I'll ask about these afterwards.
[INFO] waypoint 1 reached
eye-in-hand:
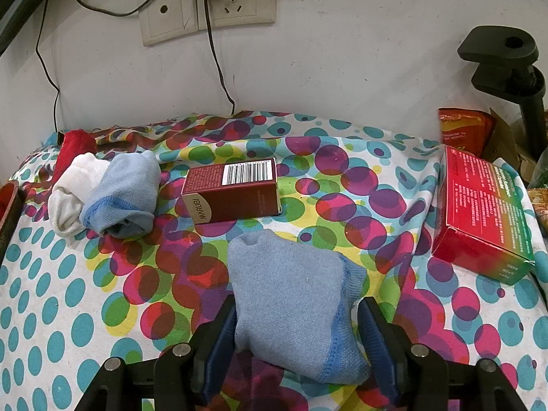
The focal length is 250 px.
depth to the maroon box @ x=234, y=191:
15 centimeters
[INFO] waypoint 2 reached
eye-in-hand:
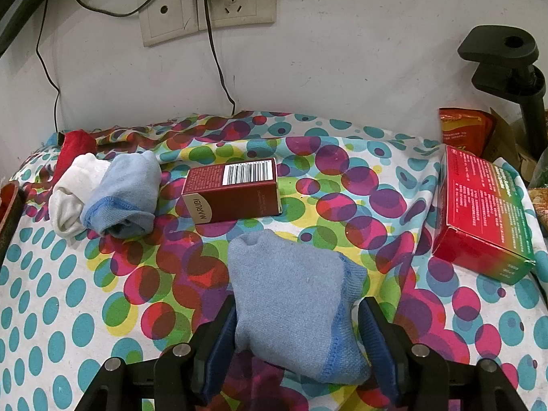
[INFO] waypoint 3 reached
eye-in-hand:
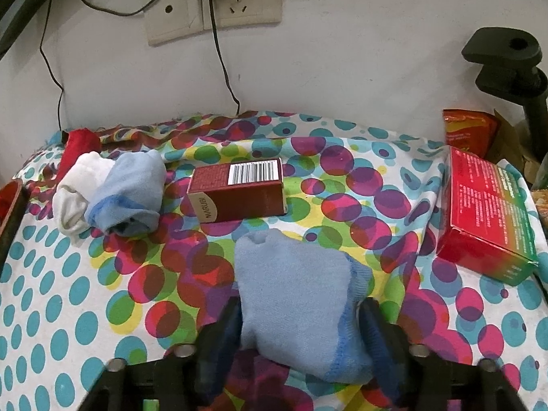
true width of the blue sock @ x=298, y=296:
5 centimeters
